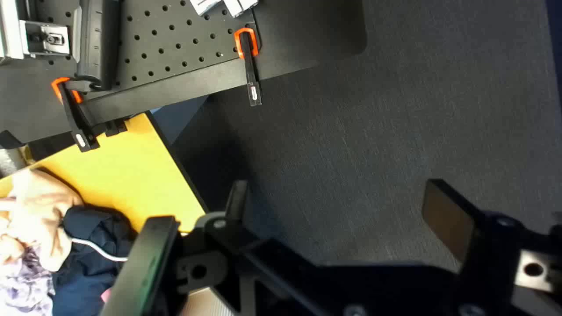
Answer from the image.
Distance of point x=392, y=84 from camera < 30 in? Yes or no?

No.

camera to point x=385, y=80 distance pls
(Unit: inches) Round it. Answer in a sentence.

The distance from the camera to point x=385, y=80 is 55 in.

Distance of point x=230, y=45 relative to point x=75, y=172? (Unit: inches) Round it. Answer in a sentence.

Between point x=75, y=172 and point x=230, y=45, the distance is 16 in.

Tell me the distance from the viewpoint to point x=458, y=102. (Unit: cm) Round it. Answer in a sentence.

The range from the camera to point x=458, y=102 is 146 cm.

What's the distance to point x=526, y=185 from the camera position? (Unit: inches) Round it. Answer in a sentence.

Point x=526, y=185 has a depth from the camera of 64 in.

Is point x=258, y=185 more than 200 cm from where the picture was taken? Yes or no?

No.

